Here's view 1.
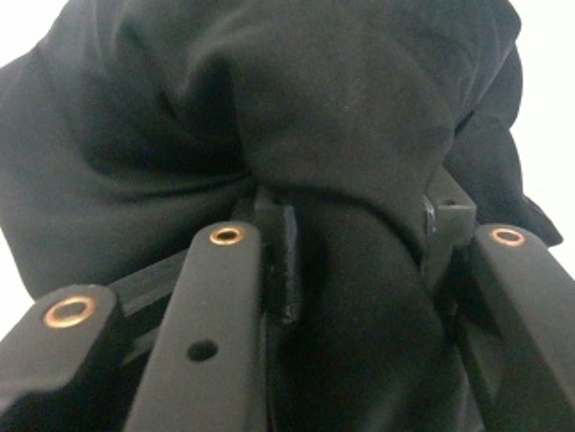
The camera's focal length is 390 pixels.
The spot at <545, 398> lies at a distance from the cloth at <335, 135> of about 58 mm.
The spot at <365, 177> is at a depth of 82 mm.
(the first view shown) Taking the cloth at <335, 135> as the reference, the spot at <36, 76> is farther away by 35 mm.
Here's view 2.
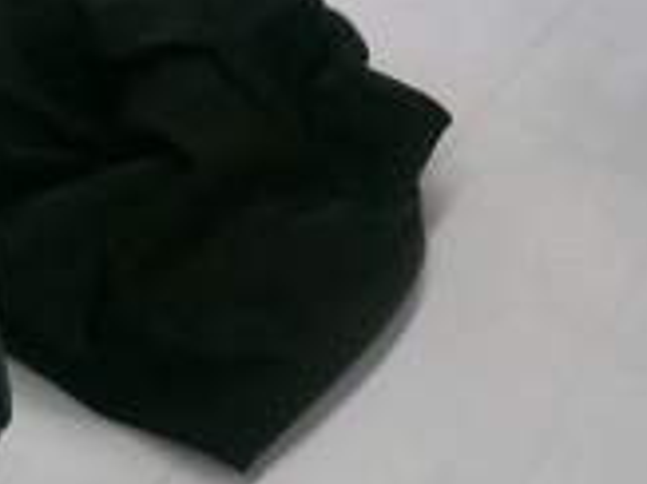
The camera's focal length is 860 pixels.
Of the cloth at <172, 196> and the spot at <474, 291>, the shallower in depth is the cloth at <172, 196>.
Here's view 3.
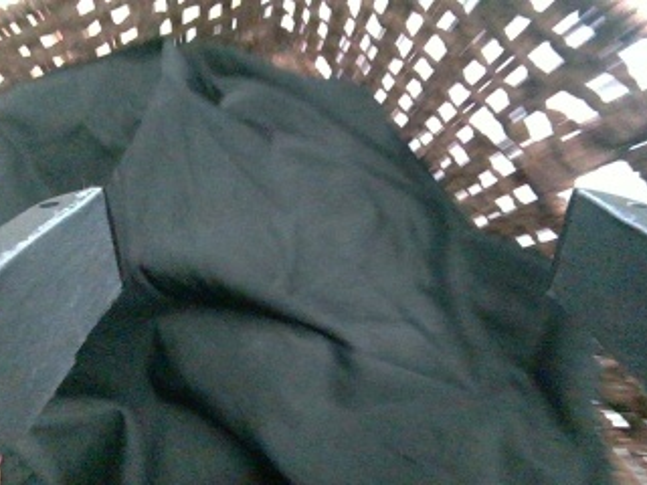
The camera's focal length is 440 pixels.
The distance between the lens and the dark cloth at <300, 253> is 133 mm.
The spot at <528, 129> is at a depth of 131 mm.
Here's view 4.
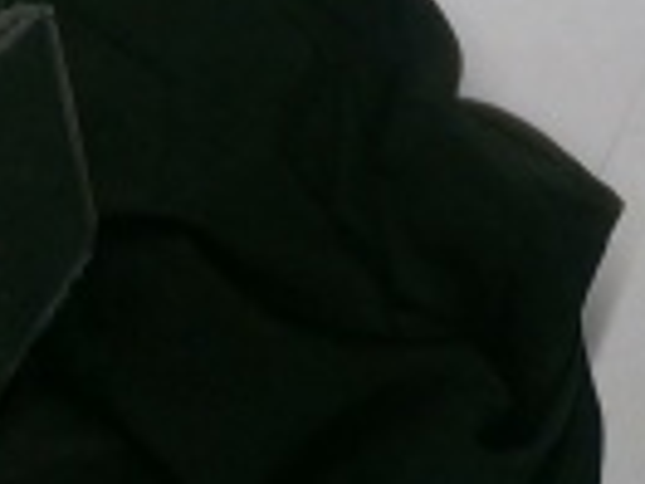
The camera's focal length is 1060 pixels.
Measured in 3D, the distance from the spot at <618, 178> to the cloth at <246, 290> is 121 mm.
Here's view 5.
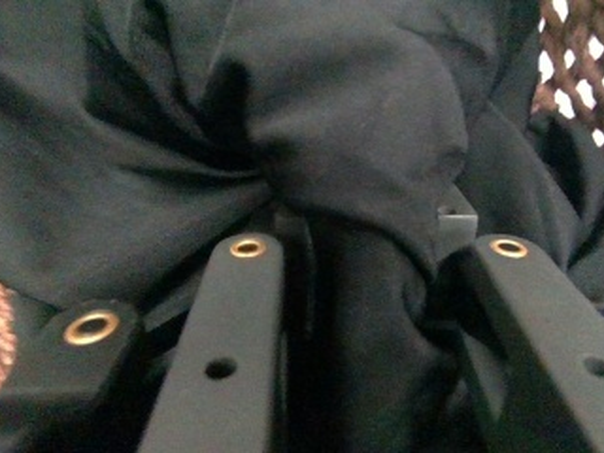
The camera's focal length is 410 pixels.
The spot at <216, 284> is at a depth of 67 mm.
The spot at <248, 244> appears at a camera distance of 79 mm.
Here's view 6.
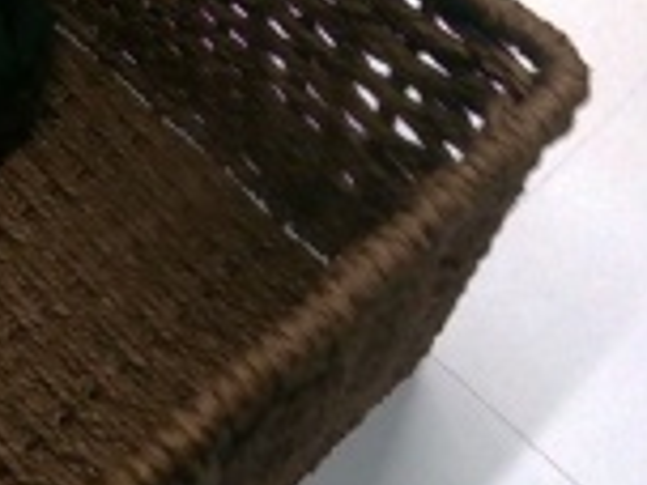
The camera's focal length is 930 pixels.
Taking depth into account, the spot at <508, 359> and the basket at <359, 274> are 144 mm apart.
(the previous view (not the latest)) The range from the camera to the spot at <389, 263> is 74 mm.
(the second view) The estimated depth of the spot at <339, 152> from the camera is 311 mm.
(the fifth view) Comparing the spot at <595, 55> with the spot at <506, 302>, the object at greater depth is the spot at <595, 55>.
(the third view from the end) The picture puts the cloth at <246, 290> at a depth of 187 mm.
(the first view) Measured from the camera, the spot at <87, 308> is 67 mm away.
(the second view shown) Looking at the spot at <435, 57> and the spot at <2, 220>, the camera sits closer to the spot at <2, 220>.
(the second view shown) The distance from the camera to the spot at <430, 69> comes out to 401 mm.
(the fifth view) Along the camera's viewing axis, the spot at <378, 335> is 73 mm out.
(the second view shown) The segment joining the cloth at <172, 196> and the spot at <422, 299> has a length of 100 mm.
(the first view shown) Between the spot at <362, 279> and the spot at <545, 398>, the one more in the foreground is the spot at <545, 398>.
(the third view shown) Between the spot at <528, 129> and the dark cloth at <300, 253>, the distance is 76 mm.
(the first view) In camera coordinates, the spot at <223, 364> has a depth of 52 mm.
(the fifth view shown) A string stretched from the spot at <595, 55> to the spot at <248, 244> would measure 175 mm.
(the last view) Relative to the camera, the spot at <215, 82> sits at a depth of 251 mm.
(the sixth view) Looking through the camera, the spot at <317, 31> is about 205 mm away.
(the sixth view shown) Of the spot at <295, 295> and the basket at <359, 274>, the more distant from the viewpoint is the spot at <295, 295>.
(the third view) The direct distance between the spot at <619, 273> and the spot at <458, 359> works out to 73 mm.
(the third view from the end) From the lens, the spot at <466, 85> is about 277 mm away.
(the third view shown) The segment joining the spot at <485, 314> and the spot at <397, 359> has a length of 38 mm.
